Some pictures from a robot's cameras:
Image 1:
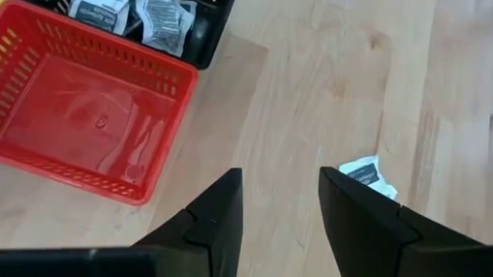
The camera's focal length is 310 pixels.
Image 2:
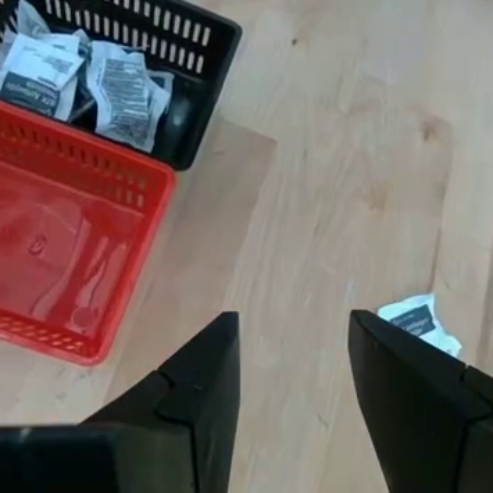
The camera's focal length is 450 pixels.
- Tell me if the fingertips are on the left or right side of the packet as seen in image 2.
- Right.
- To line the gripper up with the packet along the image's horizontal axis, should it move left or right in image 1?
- Left.
